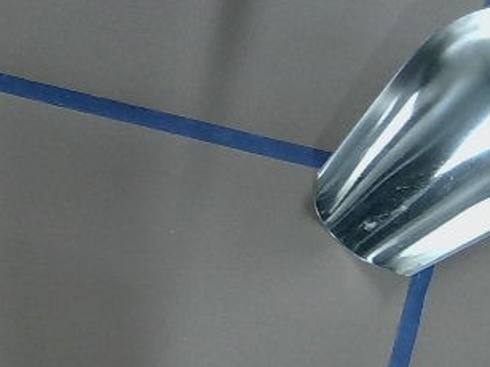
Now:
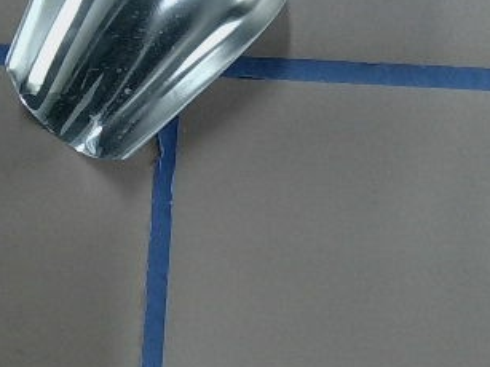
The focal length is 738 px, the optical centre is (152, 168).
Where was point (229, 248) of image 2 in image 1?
[464, 358]
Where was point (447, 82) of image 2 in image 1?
out of view
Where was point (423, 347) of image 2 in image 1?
out of view
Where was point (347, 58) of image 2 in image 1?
out of view
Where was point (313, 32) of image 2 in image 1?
out of view
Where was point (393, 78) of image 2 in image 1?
out of view
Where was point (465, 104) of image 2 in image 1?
out of view
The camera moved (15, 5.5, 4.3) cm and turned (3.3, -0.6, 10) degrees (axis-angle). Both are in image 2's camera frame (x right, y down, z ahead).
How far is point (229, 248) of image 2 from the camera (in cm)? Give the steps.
Match in image 1: (464, 358)
Lens distortion: small
Without the rotation = (464, 358) rotated by (-3.3, 0.6, -10) degrees = (510, 346)
Shift in x = 510 − 229 = 281 px
Pixels from centre = 510 − 152 = 358 px
Depth = (focal length × move right − pixels from centre × move ahead) ÷ shift = (738 × 15 − 358 × 4.3) ÷ 281 = (11070 − 1539.4) ÷ 281 = 9530.6 ÷ 281 = 33.9 cm
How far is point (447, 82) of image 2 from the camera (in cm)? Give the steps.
Match in image 1: out of view, so can't triangulate
Depth ≈ 33.2 cm
